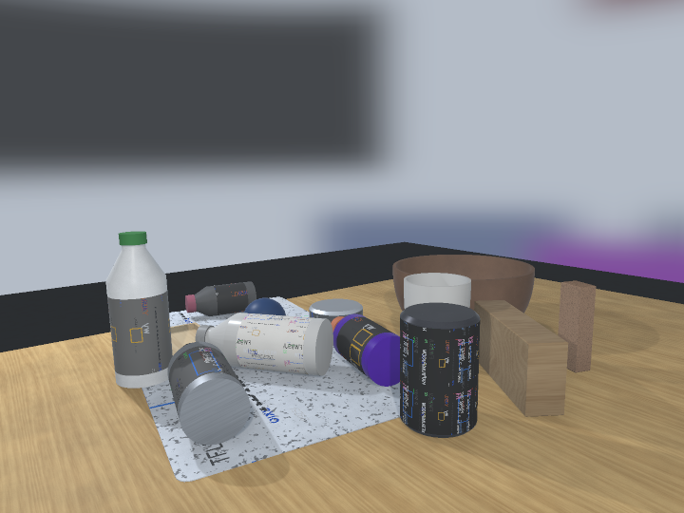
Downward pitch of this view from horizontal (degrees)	10
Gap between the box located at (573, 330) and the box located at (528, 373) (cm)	5.6
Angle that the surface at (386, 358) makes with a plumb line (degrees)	0
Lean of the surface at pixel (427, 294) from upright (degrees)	1
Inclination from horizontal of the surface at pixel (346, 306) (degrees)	1
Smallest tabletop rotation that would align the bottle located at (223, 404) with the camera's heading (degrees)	24
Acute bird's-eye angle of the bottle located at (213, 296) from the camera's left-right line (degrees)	26
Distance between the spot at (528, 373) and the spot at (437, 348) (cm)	11.3
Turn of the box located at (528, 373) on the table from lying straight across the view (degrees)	87
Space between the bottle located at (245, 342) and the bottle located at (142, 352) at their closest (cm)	3.0
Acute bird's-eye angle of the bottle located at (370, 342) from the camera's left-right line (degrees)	66
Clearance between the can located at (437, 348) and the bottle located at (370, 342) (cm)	5.2
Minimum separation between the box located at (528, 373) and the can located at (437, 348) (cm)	5.0
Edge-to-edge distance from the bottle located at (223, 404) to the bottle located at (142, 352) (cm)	1.9
